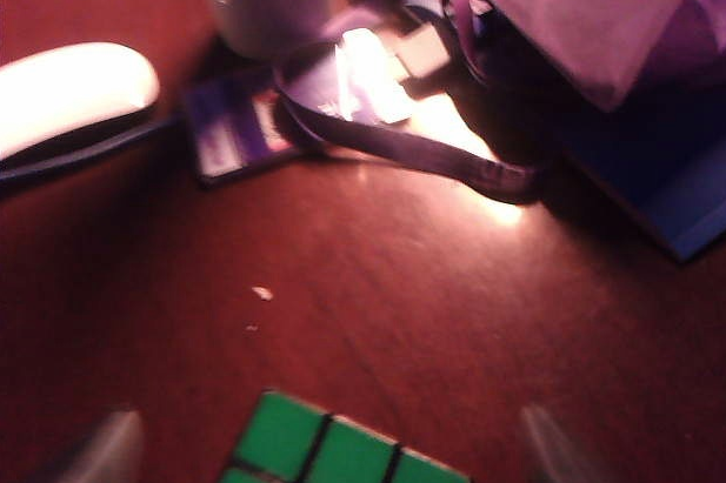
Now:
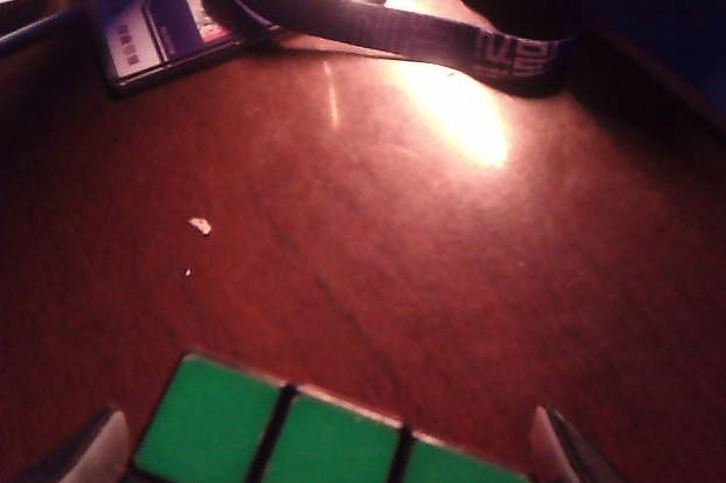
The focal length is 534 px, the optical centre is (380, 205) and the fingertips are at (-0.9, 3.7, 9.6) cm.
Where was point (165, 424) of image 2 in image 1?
[253, 434]
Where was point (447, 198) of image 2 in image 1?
[445, 281]
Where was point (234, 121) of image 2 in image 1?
[290, 213]
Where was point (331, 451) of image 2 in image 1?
[353, 455]
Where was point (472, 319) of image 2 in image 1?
[457, 376]
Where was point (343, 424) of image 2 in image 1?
[360, 441]
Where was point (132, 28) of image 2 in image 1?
[217, 137]
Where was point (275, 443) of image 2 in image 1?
[318, 450]
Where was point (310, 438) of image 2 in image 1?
[341, 447]
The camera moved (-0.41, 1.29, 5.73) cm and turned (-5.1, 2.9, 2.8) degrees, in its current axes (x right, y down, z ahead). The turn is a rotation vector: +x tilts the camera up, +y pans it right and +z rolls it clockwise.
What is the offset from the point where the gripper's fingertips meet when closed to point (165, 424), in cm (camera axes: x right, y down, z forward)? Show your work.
In image 1: (253, 434)
Lens distortion: small
Without the rotation = (253, 434) rotated by (5.1, -2.9, -2.8) degrees = (239, 389)
Disparity in x = 239 − 165 = 74 px
Pixels from centre = 239 − 380 = -141 px
Depth = (focal length × move right − pixels from centre × move ahead) / disparity = (534 × (-0.41) − (-141) × 5.73) / 74 = (-218.94 − (-807.93)) / 74 = 588.99 / 74 = 8.0 cm
Right of the camera = (x − centre x) × depth / focal length = (165 − 380) × 8.0 / 534 = -3.2 cm
Down from the camera = (y − centre y) × depth / focal length = (424 − 205) × 8.0 / 534 = 3.3 cm
Offset = (right, down, depth) − fingertips = (-3.2, 3.3, 8.0) − (-0.9, 3.7, 9.6) = (-2.3, -0.4, -1.6) cm
Between the fingers? maybe
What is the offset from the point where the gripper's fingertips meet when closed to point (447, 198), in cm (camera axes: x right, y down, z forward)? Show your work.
In image 1: (445, 281)
Lens distortion: small
Without the rotation = (445, 281) rotated by (5.1, -2.9, -2.8) degrees = (420, 230)
Disparity in y = 230 − 198 = 32 px
Pixels from centre = 230 − 205 = 25 px
Depth = (focal length × move down − pixels from centre × move ahead) / disparity = (534 × 1.29 − 25 × 5.73) / 32 = (688.86 − 143.25) / 32 = 545.61 / 32 = 17.1 cm
Right of the camera = (x − centre x) × depth / focal length = (447 − 380) × 17.1 / 534 = 2.1 cm
Down from the camera = (y − centre y) × depth / focal length = (198 − 205) × 17.1 / 534 = -0.2 cm
Offset = (right, down, depth) − fingertips = (2.1, -0.2, 17.1) − (-0.9, 3.7, 9.6) = (3.0, -3.9, 7.5) cm
Between the fingers? no
